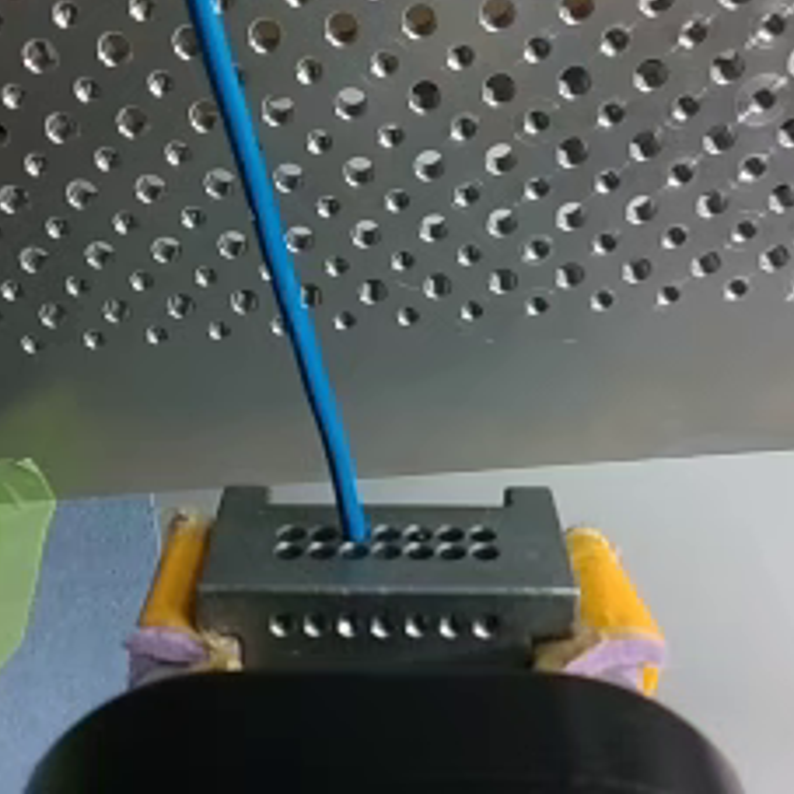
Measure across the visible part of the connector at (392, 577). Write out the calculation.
Physical size ≈ 4.1 cm
Endpoints: (197, 577), (571, 577)
Size in pixels = 571 - 197 = 374 px
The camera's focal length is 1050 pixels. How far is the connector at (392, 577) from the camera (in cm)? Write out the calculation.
Distance from the camera = focal length * physical size / size in pixels = 1050 * 4.1 / 374 = 11.5 cm
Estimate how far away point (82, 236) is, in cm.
31.0
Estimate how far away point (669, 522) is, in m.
0.540
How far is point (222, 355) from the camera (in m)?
0.337
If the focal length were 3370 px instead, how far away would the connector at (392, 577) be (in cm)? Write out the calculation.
Distance from the camera = focal length * physical size / size in pixels = 3370 * 4.1 / 374 = 36.9 cm
